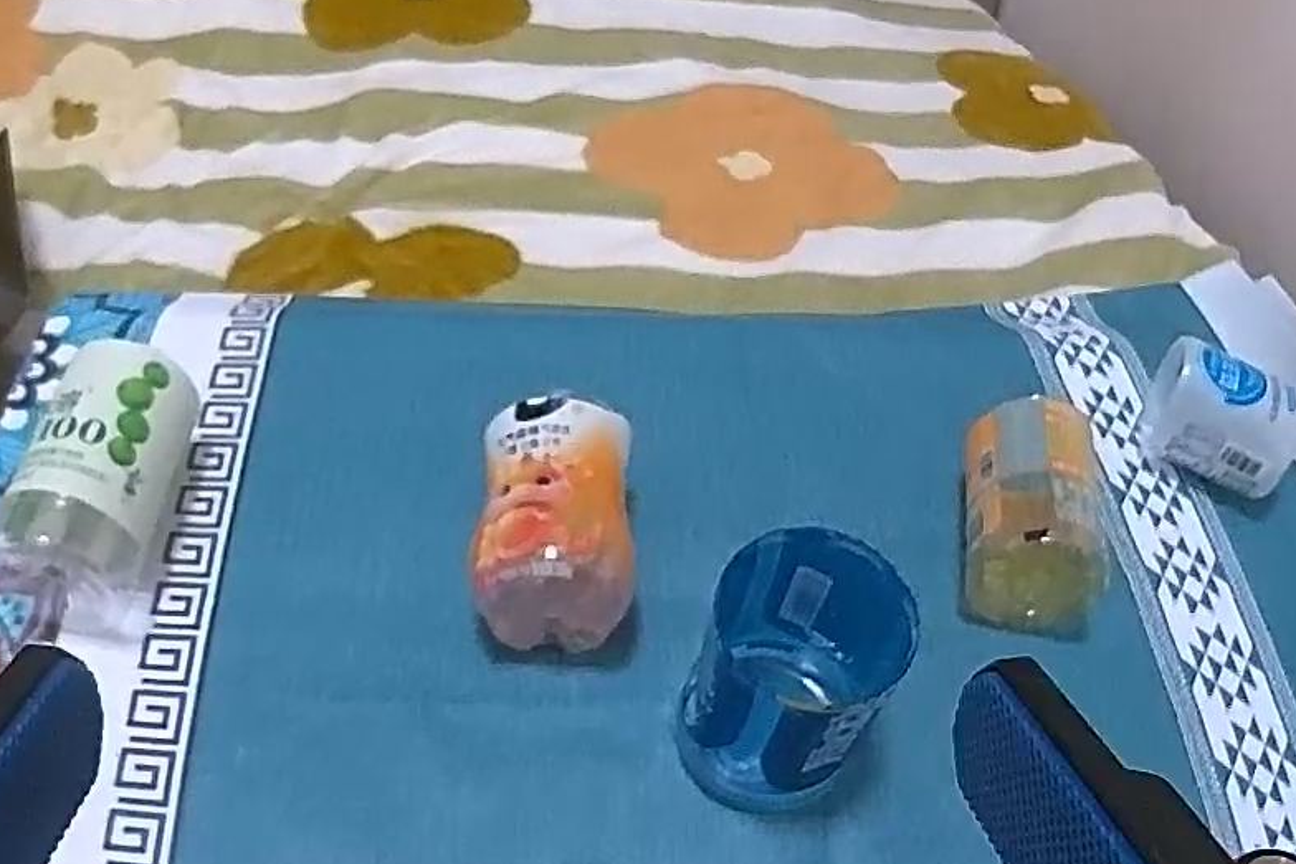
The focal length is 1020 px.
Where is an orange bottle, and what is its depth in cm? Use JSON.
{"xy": [556, 521], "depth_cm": 34.5}
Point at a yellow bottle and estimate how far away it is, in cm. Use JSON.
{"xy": [1030, 511], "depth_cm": 35.4}
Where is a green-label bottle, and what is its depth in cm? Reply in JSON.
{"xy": [88, 463], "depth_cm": 35.3}
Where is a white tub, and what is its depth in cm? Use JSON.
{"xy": [1222, 415], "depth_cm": 40.0}
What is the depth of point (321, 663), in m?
0.364
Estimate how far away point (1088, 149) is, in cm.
95.1
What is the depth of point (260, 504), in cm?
41.6
